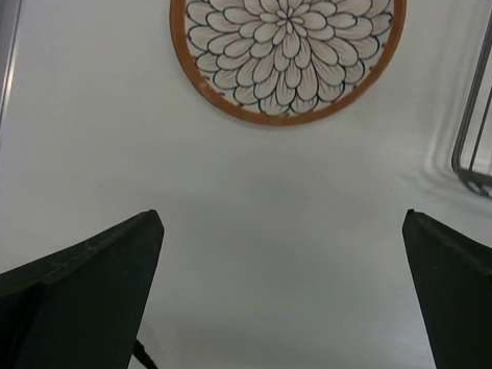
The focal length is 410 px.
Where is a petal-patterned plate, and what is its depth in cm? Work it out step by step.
Pixel: (289, 8)
Endpoints: (171, 22), (402, 22)
Apparent size = 402 - 171 = 231 px
True size ≈ 20.1 cm
Distance = focal length × true size / apparent size = 410 × 20.1 / 231 = 35.7 cm
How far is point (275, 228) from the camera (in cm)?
37.9
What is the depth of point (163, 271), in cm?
39.6
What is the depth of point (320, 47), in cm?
36.7
